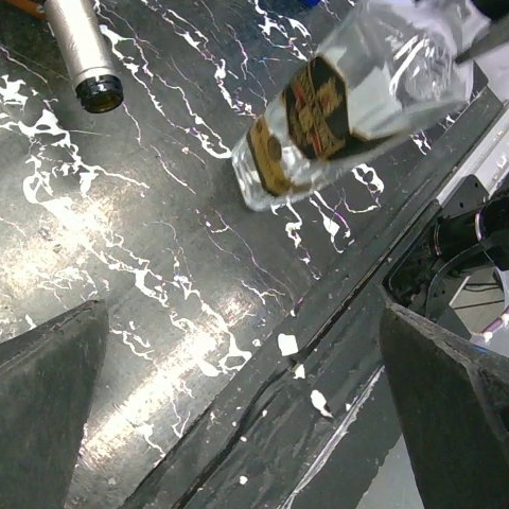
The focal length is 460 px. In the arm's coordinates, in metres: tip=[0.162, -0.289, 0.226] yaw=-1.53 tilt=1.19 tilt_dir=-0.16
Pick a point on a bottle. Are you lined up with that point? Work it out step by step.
Bottle: pixel (381, 84)
Spot straight below the gripper: (121, 352)
Offset right in the image ≈ 0.087 m
Offset up in the image ≈ 0.127 m
Image right, in the arm's axes = (cos(yaw), sin(yaw)) = (cos(-1.53), sin(-1.53)) = (0.041, -0.999)
Image up, in the arm's axes = (-sin(yaw), cos(yaw)) = (0.999, 0.041)
Move = offset right × image right + offset up × image up = 0.087 × (0.041, -0.999) + 0.127 × (0.999, 0.041) = (0.130, -0.082) m
New position = tip + move = (0.162, -0.289) + (0.130, -0.082) = (0.292, -0.371) m
Distance to move = √(0.130² + (-0.082)²) = 0.154 m
Lined up (within 0.02 m)? 0.154 ≥ 0.02, so no
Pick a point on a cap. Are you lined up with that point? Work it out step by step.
Cap: pixel (100, 90)
Spot straight below the gripper: (121, 352)
Offset right in the image ≈ -0.040 m
Offset up in the image ≈ 0.147 m
Image right, in the arm's axes = (cos(yaw), sin(yaw)) = (cos(-1.53), sin(-1.53)) = (0.041, -0.999)
Image up, in the arm's axes = (-sin(yaw), cos(yaw)) = (0.999, 0.041)
Move = offset right × image right + offset up × image up = -0.040 × (0.041, -0.999) + 0.147 × (0.999, 0.041) = (0.145, 0.046) m
New position = tip + move = (0.162, -0.289) + (0.145, 0.046) = (0.307, -0.243) m
Distance to move = √(0.145² + 0.046²) = 0.152 m
Lined up (within 0.02 m)? 0.152 ≥ 0.02, so no
